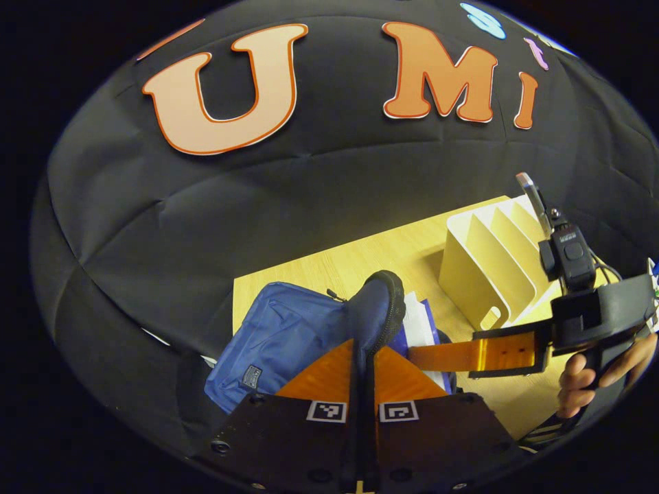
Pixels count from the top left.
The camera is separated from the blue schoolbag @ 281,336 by 35.7 centimeters.
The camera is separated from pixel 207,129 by 32.4 centimeters.
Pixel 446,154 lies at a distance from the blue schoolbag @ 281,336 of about 63.6 centimeters.
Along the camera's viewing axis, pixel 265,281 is 62.3 centimeters out.
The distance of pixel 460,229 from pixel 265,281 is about 54.3 centimeters.
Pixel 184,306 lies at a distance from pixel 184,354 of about 18.5 centimeters.
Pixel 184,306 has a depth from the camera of 53.2 centimeters.
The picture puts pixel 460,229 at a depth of 41.4 centimeters.
